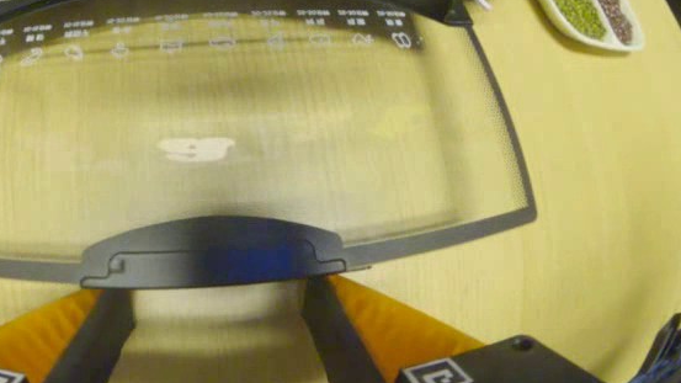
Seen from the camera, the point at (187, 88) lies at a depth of 16.1cm.
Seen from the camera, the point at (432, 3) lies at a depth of 17.9cm.
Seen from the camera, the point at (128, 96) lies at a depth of 15.2cm.
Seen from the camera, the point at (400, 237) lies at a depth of 18.4cm.
